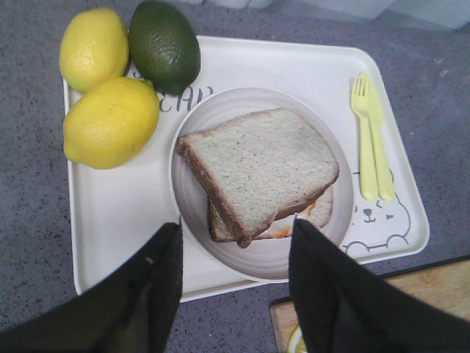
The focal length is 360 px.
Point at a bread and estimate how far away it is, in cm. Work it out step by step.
Position in the image: (263, 165)
Endpoints: (234, 119), (294, 212)
Apparent span = √((294 - 234)² + (212 - 119)²) = 111 px
True span ≈ 10.2 cm
Distance = focal length · true span / apparent span = 360 · 10.2 / 111 = 33.1 cm
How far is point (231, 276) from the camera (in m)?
0.33
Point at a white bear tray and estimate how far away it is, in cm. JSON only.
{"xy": [121, 204], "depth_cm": 31.8}
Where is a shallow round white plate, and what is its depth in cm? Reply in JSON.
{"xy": [263, 262], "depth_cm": 34.7}
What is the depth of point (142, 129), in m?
0.29
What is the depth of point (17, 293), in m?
0.27
